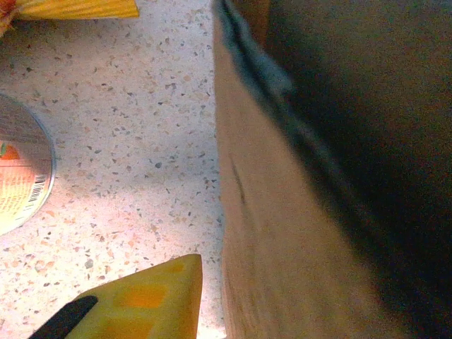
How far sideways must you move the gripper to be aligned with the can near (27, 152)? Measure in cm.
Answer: My estimate is 8.5 centimetres to the left.
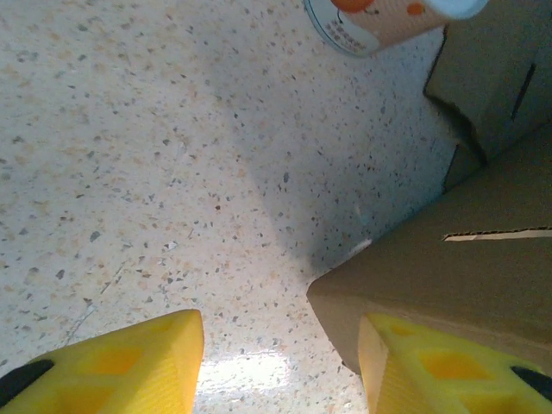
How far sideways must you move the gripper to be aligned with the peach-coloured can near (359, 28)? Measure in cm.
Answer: My estimate is 3.9 centimetres to the right.
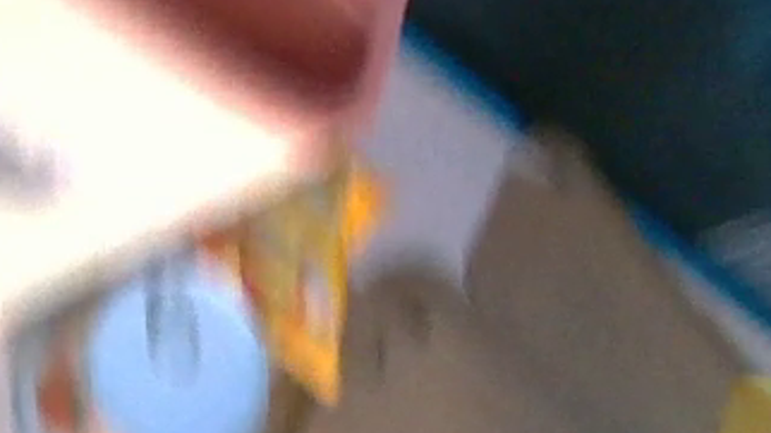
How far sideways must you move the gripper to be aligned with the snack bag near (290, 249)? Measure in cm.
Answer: My estimate is 1.4 centimetres to the left.
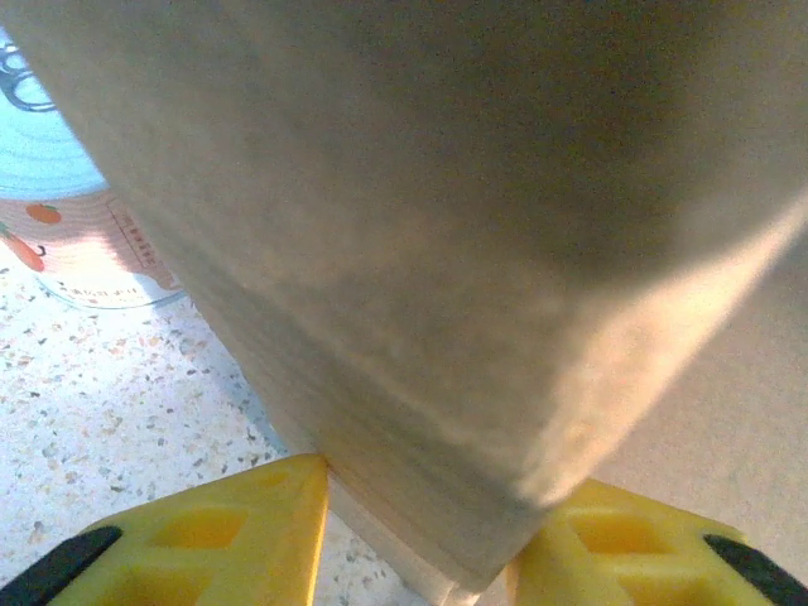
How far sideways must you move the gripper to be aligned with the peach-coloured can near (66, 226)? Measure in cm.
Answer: My estimate is 9.5 centimetres to the left.
